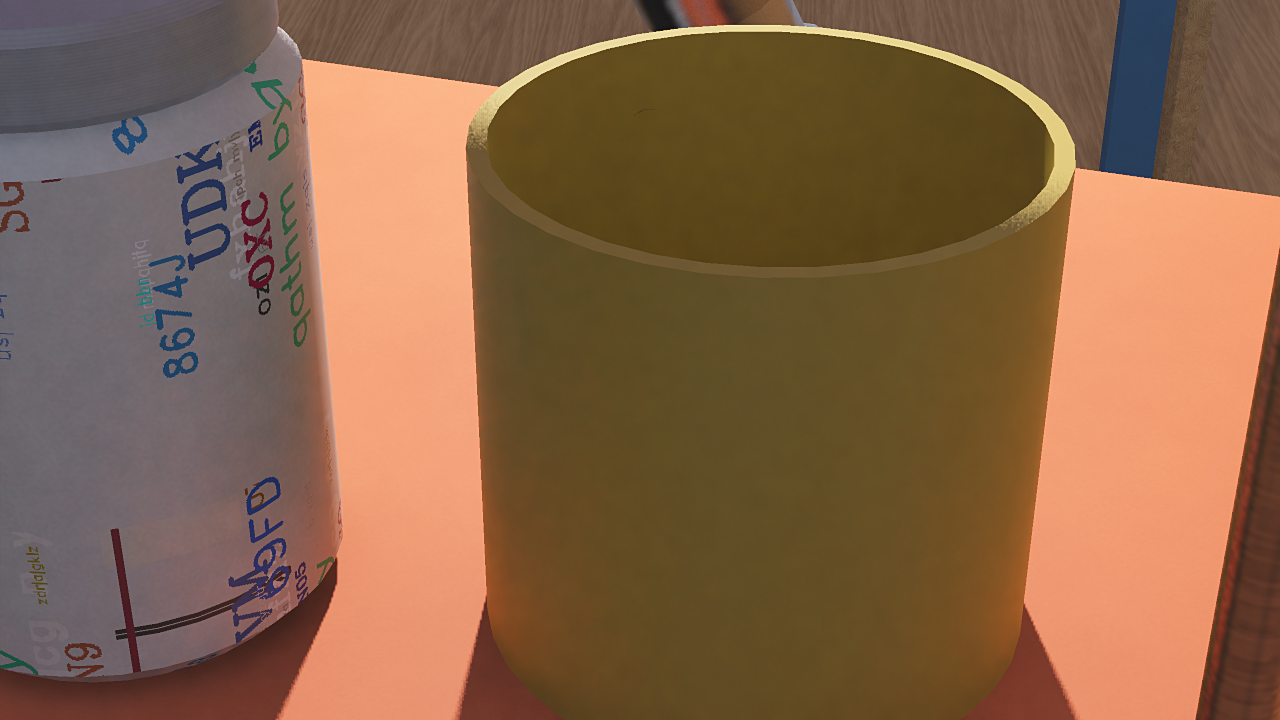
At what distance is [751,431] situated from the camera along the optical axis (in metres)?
0.28

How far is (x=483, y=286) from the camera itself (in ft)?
1.00

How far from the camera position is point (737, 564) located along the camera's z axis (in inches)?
11.54

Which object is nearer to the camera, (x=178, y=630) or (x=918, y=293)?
(x=918, y=293)

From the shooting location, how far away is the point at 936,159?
13.51 inches

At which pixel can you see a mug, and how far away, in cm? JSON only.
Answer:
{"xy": [762, 404], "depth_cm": 27.9}

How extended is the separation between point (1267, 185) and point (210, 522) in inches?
126.42

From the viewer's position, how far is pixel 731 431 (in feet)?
0.93

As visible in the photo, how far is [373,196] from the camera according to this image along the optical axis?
48.6 centimetres

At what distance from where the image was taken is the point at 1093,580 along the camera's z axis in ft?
1.17

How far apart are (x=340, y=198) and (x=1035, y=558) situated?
20.2 centimetres

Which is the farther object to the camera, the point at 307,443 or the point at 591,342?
the point at 307,443

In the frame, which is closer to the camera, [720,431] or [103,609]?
[720,431]

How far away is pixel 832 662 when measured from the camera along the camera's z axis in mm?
303

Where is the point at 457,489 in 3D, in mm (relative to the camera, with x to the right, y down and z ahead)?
(-34, 24, 379)

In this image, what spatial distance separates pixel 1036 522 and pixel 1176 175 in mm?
3031

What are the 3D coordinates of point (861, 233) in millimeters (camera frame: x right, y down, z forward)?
(39, -22, 359)

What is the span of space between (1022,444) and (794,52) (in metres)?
0.08
